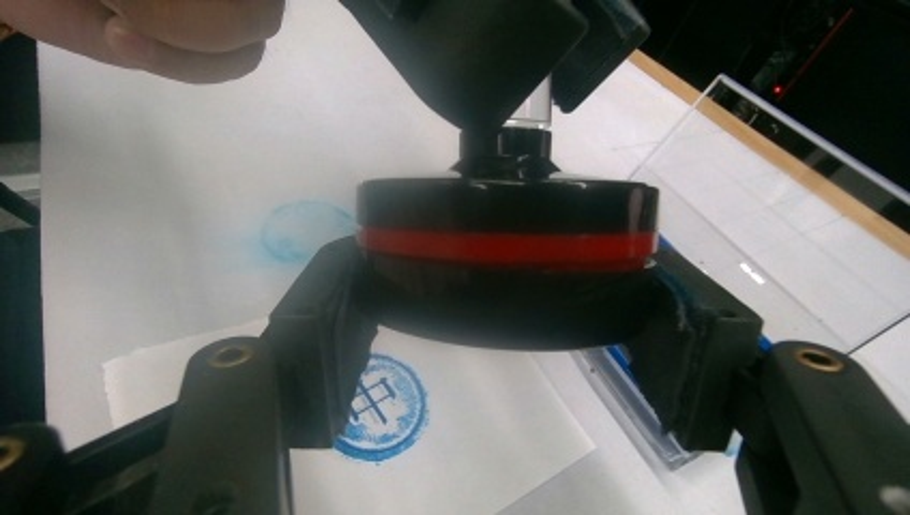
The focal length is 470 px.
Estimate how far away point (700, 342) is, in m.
0.071
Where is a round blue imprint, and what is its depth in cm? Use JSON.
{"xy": [387, 423], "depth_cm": 17.2}
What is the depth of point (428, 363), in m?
0.193
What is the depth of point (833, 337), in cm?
26.1
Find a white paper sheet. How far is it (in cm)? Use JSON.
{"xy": [501, 438], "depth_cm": 17.8}
